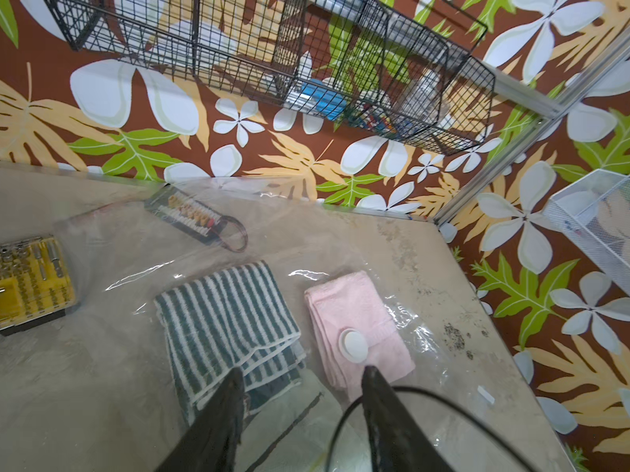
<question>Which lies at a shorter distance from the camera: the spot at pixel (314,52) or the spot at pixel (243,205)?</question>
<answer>The spot at pixel (314,52)</answer>
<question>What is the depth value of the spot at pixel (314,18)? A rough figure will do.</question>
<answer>About 16 inches</answer>
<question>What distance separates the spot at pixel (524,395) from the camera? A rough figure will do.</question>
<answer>About 24 inches</answer>
